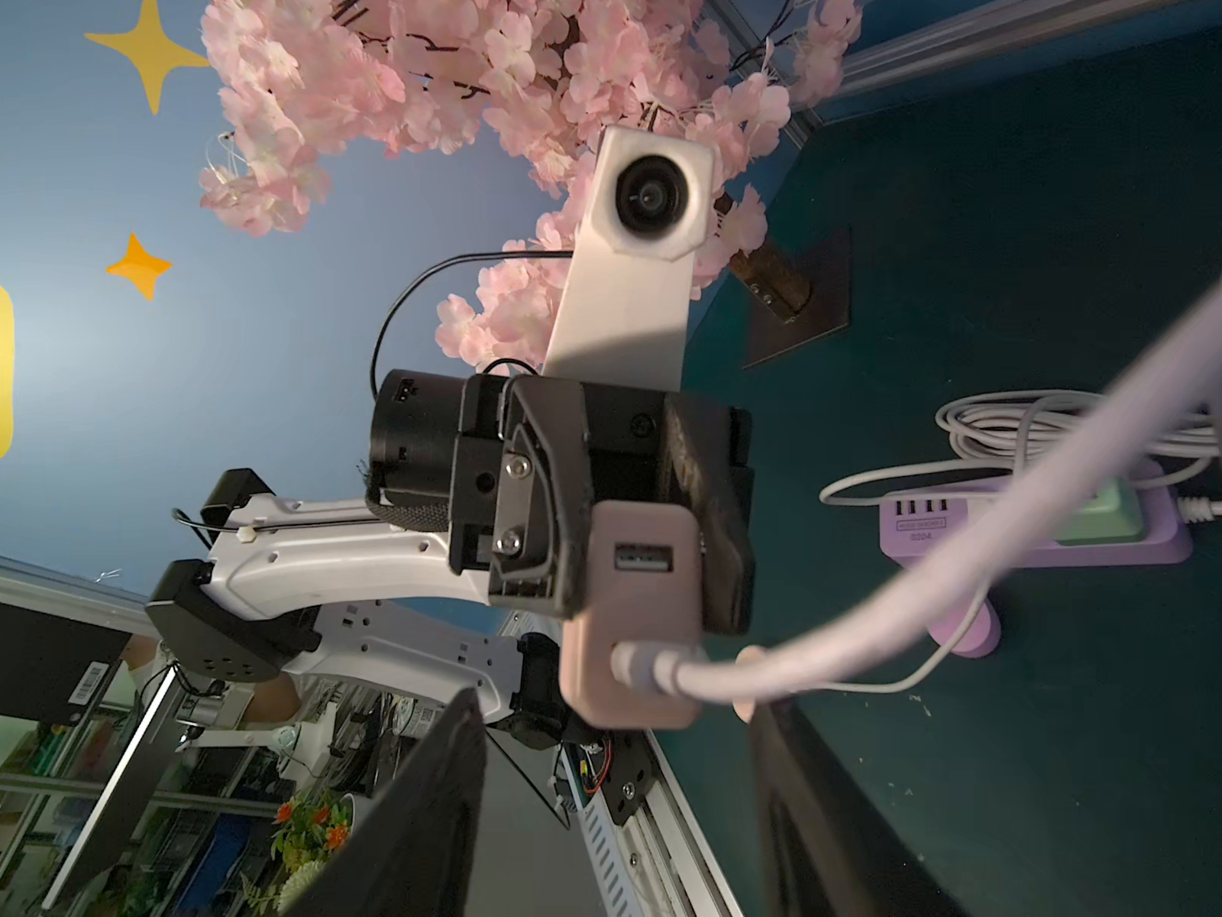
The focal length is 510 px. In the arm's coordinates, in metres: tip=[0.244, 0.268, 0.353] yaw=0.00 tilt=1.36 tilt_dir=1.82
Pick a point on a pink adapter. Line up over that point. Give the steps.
Pink adapter: at (627, 627)
Going straight down, the gripper lands at: (1138, 893)
Gap right in the picture ≈ 0.000 m
Gap up in the picture ≈ 0.019 m
Picture right, in the arm's axes = (cos(yaw), sin(yaw)) = (cos(0.00), sin(0.00)) = (1.000, 0.000)
Picture up, in the arm's axes = (-sin(yaw), cos(yaw)) = (0.000, 1.000)
Move = gap right · picture right + gap up · picture up = 0.000 · (1.000, 0.000) + 0.019 · (0.000, 1.000) = (0.000, 0.019) m
Goal = tip + move = (0.244, 0.268) + (0.000, 0.019) = (0.244, 0.287) m
Length of the move = √(0.000² + 0.019²) = 0.019 m
Lined up before the move (within 0.02 m)? 0.019 < 0.02, so yes
